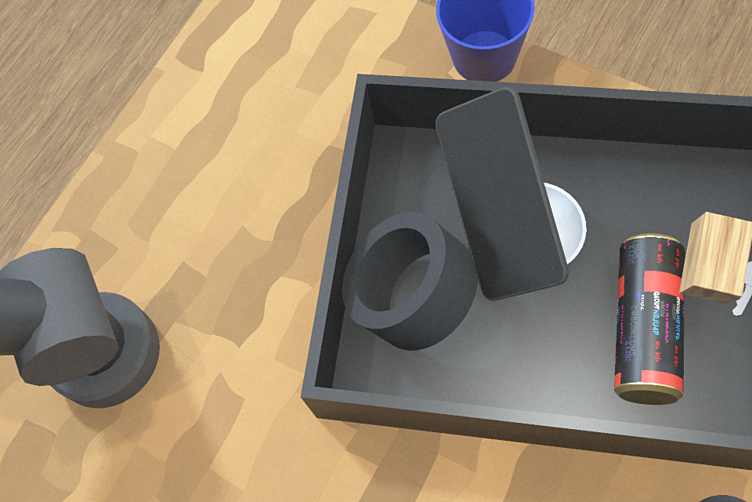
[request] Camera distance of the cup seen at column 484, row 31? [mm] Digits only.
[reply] 890
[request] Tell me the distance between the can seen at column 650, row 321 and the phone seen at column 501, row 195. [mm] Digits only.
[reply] 155
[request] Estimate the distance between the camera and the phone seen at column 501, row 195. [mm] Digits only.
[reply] 704
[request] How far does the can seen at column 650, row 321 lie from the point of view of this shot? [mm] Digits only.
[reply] 702
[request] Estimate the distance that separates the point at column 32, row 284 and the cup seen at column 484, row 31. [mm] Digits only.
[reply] 496
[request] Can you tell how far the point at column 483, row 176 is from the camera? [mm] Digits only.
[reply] 712
